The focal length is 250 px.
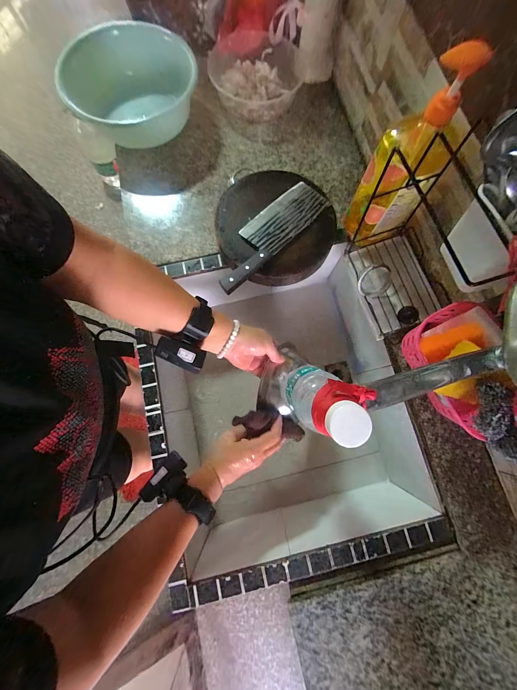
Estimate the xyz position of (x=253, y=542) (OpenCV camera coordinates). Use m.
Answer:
(-0.011, 0.406, 0.524)

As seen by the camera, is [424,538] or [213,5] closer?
[424,538]

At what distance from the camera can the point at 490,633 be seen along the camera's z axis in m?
0.425

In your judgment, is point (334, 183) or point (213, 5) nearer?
point (334, 183)

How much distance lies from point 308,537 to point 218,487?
25.4cm

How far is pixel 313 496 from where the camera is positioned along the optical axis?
63.6 centimetres

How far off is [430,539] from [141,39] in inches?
46.56

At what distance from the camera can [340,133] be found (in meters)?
0.627

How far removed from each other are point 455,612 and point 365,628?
15.6cm

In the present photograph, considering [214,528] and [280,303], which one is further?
[280,303]

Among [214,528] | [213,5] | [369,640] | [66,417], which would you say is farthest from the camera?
[213,5]

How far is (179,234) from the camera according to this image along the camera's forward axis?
578mm

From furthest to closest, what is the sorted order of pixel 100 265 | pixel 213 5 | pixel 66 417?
pixel 213 5 > pixel 100 265 > pixel 66 417

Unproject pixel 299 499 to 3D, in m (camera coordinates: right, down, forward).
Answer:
(0.104, 0.388, 0.638)

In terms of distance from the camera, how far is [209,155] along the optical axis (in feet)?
2.007

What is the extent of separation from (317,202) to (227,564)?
2.428 ft

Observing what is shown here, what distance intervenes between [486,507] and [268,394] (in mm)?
435

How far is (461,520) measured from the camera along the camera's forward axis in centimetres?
44.8

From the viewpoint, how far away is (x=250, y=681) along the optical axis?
1.036 meters

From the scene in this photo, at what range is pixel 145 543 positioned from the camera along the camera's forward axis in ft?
1.002

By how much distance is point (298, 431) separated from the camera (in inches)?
18.42

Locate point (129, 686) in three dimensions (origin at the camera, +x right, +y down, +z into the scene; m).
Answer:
(-0.423, 1.123, 0.836)

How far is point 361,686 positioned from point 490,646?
0.736 ft
